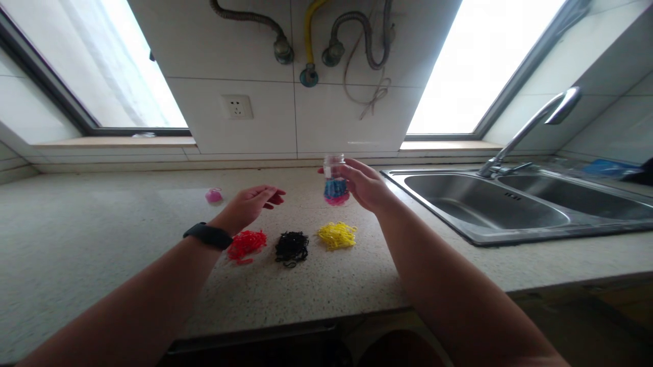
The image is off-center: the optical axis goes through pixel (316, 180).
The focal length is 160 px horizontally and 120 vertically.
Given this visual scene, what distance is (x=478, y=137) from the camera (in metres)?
0.87

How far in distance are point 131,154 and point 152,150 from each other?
0.281ft

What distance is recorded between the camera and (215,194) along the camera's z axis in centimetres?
44.0

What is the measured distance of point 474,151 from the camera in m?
0.79

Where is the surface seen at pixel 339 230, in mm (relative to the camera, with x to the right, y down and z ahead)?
(48, 137, 331)

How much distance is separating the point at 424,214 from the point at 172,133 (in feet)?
3.39

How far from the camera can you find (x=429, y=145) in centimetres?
73.0

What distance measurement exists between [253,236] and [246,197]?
0.11 m

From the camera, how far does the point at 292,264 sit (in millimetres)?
273

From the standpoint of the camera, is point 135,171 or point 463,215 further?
point 463,215

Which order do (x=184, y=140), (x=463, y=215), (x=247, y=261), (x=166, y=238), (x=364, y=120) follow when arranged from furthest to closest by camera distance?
1. (x=463, y=215)
2. (x=184, y=140)
3. (x=364, y=120)
4. (x=166, y=238)
5. (x=247, y=261)

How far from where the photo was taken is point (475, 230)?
361 mm

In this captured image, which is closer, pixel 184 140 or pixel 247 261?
pixel 247 261

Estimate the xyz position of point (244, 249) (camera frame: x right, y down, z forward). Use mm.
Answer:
(-133, 168, 297)

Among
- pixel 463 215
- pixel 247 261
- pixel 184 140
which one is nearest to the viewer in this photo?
pixel 247 261

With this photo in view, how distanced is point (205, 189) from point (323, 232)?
0.41m

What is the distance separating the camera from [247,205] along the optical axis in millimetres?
276

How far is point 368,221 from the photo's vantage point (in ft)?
1.23

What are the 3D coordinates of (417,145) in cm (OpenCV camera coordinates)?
(45.8, -21.1, 71.6)

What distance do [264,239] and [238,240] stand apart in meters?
0.05

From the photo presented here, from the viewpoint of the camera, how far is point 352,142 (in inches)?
24.73

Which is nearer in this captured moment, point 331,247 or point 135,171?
point 331,247

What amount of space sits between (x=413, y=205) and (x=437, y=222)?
0.07 metres
